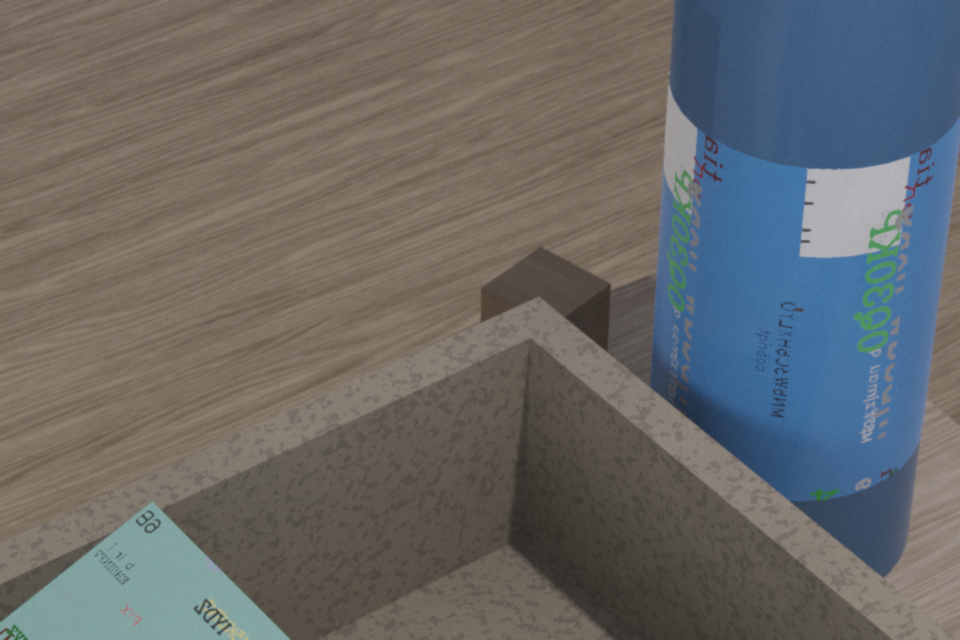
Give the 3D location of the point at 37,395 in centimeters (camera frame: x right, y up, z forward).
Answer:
(-27.3, -4.7, 201.2)

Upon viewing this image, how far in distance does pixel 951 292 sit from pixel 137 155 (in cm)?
55.6

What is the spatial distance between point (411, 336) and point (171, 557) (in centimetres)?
128.9

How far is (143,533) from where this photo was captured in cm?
78.2

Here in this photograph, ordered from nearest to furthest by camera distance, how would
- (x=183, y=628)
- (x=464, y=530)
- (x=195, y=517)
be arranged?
(x=183, y=628) < (x=195, y=517) < (x=464, y=530)

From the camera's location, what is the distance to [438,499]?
885mm

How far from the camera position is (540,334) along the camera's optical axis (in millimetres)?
875

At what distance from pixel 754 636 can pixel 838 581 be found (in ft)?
0.14

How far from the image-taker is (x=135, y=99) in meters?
2.26

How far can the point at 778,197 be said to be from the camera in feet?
2.67

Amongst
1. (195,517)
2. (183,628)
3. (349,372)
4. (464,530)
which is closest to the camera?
(183,628)

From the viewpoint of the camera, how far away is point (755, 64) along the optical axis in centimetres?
79.5

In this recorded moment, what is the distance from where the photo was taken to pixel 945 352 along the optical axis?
205.8 cm

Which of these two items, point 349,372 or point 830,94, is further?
point 349,372

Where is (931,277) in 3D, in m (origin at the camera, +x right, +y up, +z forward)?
(0.118, 0.011, 0.851)

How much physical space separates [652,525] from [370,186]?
1343 mm

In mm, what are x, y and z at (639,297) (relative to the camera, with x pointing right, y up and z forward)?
(49, 7, 1010)

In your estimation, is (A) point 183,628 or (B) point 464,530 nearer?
(A) point 183,628

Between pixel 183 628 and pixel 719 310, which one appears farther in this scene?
pixel 719 310

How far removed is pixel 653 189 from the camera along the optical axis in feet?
7.18

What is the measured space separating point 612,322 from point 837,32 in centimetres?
23.1

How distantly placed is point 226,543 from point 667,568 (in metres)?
0.12

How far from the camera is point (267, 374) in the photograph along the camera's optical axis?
2031 mm
